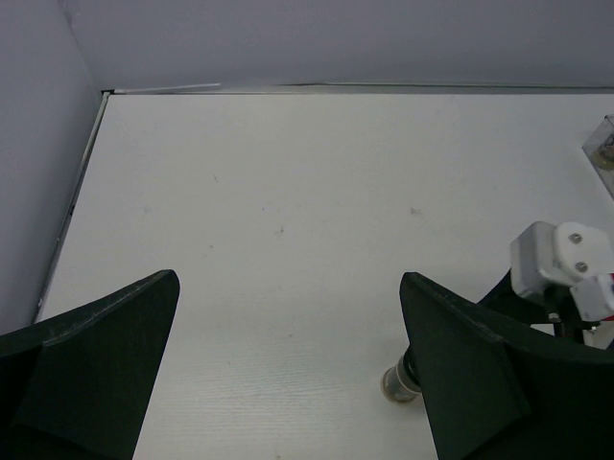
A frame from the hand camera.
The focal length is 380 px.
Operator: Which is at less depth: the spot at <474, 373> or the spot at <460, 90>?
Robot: the spot at <474, 373>
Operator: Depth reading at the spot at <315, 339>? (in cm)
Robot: 43.4 centimetres
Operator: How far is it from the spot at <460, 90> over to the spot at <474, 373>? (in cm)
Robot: 72.1 centimetres
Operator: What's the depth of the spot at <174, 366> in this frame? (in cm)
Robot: 41.4 centimetres
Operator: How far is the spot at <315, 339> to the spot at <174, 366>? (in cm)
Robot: 16.0 centimetres
